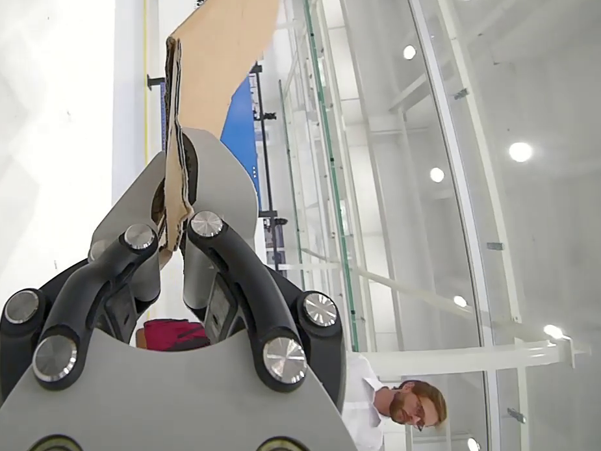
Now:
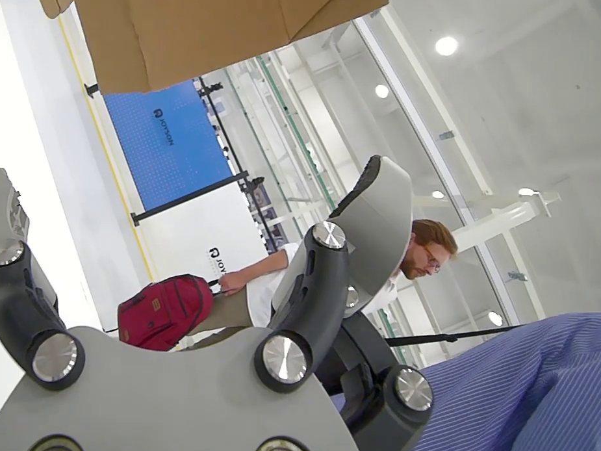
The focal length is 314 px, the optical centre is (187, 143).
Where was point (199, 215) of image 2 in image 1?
hidden
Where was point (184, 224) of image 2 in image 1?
hidden
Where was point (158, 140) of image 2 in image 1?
hidden
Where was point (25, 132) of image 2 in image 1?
[102, 123]
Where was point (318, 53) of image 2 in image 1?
[383, 115]
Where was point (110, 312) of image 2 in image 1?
hidden
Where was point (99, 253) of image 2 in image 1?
hidden
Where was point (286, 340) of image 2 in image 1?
on the gripper
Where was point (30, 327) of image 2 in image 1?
on the gripper
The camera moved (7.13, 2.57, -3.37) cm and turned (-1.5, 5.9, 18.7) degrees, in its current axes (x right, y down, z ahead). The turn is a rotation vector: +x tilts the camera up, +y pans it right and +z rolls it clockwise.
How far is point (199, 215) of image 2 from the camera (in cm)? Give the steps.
In image 1: hidden, so can't triangulate
Estimated depth ~ 269.5 cm
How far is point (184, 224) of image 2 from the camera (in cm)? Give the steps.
In image 1: hidden, so can't triangulate
Estimated depth ~ 269.4 cm
